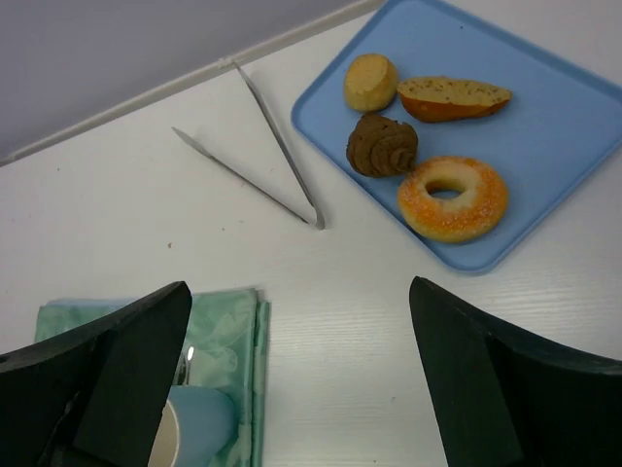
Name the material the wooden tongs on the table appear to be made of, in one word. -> Metal
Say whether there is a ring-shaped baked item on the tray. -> Yes, there is a ring-shaped baked item on the tray.
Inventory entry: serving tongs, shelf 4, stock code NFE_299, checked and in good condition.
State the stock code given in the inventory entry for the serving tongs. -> NFE_299
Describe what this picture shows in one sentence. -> A gripper's two dark fingers reach over a white table holding a blue tray of baked goods, a pair of metal tongs, and a blue cup on a folded green cloth.
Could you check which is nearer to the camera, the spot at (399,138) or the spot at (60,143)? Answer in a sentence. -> The spot at (399,138) is closer.
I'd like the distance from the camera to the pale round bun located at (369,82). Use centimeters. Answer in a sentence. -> It's about 40.9 cm away.
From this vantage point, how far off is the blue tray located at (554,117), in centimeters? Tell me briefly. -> Somewhere near 35.8 cm.
